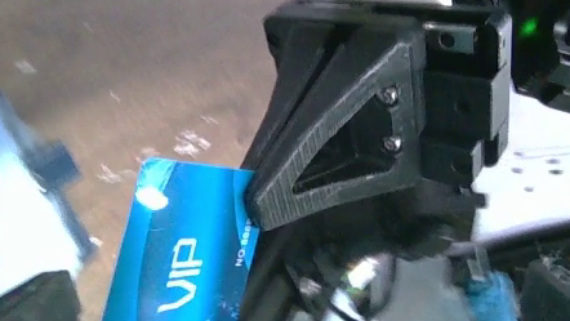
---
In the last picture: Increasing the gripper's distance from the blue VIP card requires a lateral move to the right.
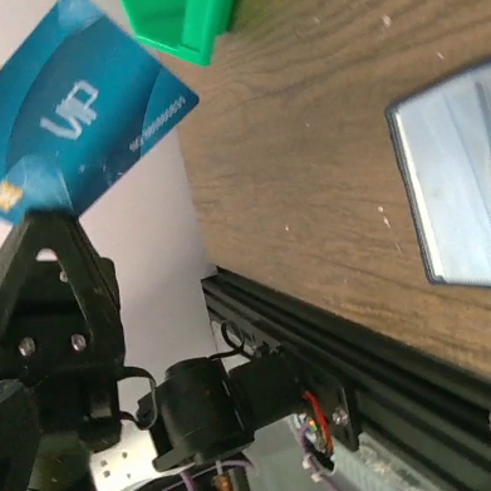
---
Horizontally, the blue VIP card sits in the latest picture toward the left.
